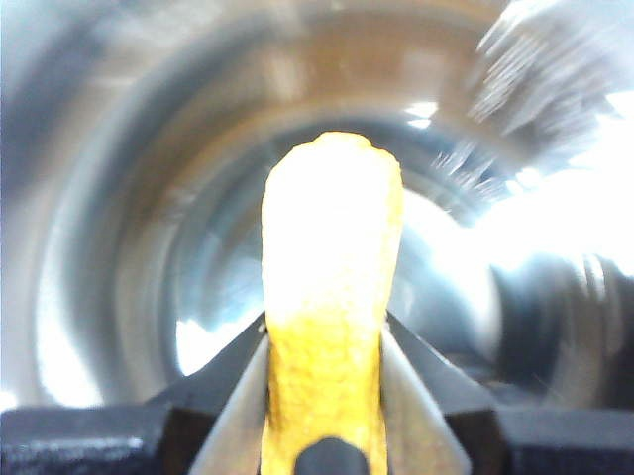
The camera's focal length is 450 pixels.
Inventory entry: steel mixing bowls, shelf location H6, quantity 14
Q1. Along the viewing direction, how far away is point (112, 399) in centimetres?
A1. I'd say 18.0 centimeters.

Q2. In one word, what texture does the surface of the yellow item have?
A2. Bumpy

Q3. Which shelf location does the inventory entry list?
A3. H6

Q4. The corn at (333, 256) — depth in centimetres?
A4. 10.3 centimeters from the camera.

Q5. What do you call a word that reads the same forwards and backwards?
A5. A palindrome

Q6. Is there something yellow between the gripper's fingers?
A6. Yes, there is

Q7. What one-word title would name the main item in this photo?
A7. Corn

